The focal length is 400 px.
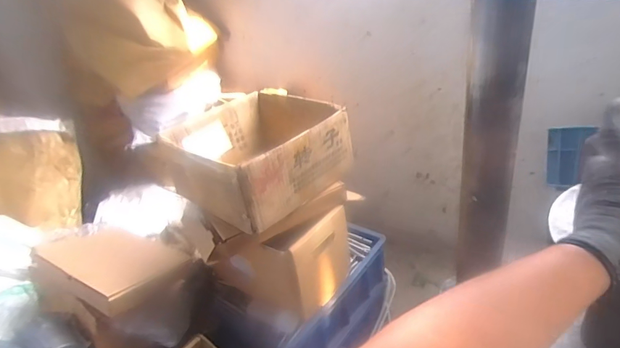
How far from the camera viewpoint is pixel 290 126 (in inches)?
35.82

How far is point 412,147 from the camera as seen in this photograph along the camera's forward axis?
3.980 feet

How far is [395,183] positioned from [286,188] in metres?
0.671

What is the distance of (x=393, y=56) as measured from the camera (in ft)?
3.737

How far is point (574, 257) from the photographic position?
0.314m

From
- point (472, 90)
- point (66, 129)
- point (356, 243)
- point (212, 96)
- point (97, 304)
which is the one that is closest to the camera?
point (472, 90)

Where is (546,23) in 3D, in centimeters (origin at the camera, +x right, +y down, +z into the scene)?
(51.5, -32.8, 84.5)

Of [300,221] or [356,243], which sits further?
[356,243]

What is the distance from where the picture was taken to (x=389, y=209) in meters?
1.336

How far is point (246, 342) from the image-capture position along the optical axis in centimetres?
88.9

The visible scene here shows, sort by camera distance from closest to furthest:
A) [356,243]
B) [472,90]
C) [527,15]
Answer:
[527,15], [472,90], [356,243]

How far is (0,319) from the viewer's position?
2.696 ft

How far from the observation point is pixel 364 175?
1.344m

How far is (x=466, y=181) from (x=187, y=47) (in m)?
1.080

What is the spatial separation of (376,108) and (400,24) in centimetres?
25.7

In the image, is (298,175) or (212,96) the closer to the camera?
(298,175)

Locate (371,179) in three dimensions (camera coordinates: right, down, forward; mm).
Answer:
(208, 19, 1338)

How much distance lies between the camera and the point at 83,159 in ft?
4.372

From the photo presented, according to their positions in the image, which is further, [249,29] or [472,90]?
[249,29]

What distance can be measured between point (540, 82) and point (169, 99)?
3.543 ft

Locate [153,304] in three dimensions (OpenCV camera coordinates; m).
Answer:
(-0.297, 0.251, 0.785)

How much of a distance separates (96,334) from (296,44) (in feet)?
3.115

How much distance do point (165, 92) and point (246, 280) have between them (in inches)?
29.47
